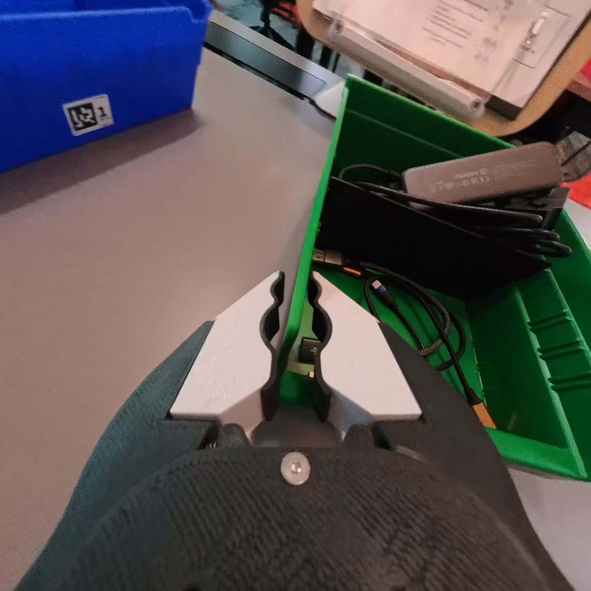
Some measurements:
the spot at pixel (481, 382) or the spot at pixel (90, 336) farther away ... spot at pixel (481, 382)
the spot at pixel (381, 348) or the spot at pixel (153, 174) farther away ... spot at pixel (153, 174)
the spot at pixel (147, 190) or the spot at pixel (68, 3) farther away ... spot at pixel (68, 3)
camera depth of the spot at pixel (130, 403) (cm) ... 6.5
